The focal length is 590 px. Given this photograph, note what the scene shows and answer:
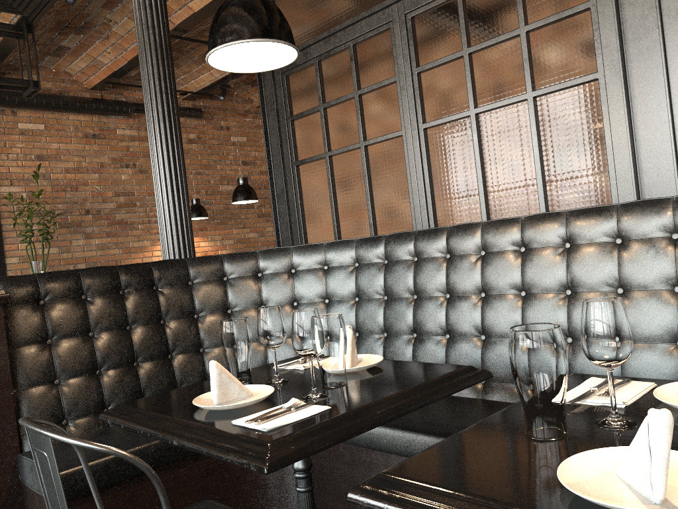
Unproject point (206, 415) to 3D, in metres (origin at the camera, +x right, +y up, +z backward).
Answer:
(-0.35, -0.43, -1.56)

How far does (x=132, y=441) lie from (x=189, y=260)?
1.03 m

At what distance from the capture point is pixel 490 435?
1.15 m

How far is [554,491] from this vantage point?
0.88 meters

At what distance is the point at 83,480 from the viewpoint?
6.79 ft

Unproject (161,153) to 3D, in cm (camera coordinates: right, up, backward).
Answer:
(-106, 60, -350)

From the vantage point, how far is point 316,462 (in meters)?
2.47

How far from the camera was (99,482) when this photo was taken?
2.11 m

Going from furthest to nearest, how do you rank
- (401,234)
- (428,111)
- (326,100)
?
(326,100)
(428,111)
(401,234)

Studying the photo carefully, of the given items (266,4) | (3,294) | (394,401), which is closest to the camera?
(394,401)

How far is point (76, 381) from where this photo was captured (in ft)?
8.36

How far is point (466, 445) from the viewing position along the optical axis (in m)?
1.11

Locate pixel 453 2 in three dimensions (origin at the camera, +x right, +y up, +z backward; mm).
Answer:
(580, 1270, -2967)

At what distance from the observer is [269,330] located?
1825mm

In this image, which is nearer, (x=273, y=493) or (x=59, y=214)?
(x=273, y=493)

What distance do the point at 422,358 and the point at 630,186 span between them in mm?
1122

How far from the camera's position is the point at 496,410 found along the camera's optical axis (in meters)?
2.14

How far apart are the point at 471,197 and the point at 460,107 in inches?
18.3

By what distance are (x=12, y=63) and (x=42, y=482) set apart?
6.50m

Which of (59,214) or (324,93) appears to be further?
(59,214)

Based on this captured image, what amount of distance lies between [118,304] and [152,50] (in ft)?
5.36

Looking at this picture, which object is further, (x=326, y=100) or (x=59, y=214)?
(x=59, y=214)

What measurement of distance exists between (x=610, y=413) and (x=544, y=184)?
1.74m
